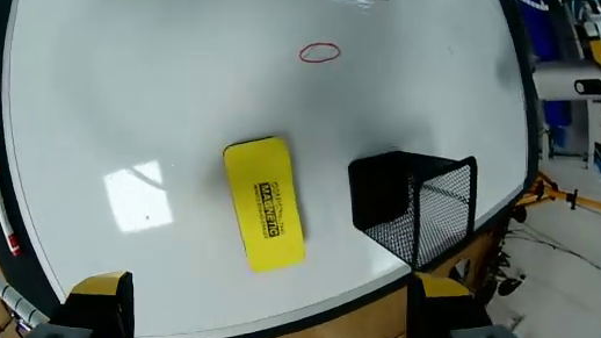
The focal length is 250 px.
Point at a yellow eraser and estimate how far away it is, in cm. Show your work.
Pixel: (258, 165)
Edges: (236, 210), (295, 197)
Size in the image = √((295 - 236)² + (210 - 197)²) = 60 px
Real size ≈ 4.7 cm
Depth = focal length × real size / size in the image = 250 × 4.7 / 60 = 19.6 cm
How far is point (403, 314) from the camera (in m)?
1.37
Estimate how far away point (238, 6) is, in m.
0.18
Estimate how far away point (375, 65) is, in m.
0.22
